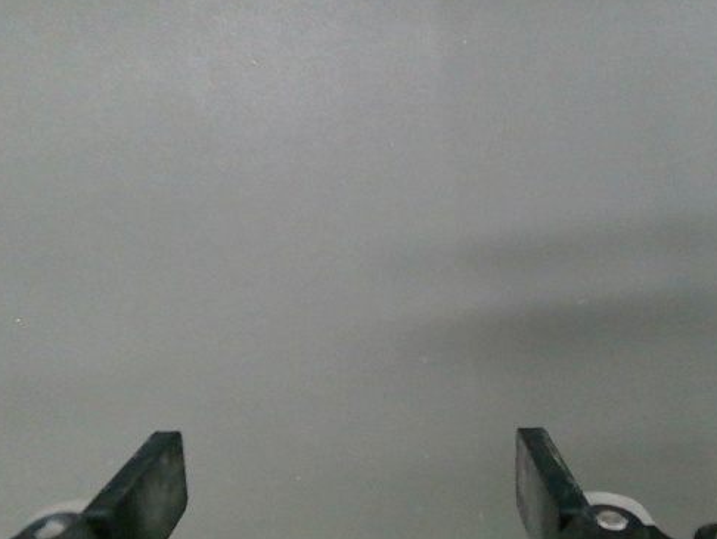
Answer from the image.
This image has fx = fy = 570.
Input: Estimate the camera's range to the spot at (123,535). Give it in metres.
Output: 0.122 m.
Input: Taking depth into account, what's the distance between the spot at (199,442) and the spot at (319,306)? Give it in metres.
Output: 0.193 m.
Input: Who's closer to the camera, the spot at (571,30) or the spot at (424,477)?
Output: The spot at (571,30).
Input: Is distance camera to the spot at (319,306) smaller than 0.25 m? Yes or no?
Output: No.
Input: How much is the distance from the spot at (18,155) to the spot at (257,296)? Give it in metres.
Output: 0.251 m.
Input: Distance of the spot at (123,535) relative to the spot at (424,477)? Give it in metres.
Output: 0.503 m.
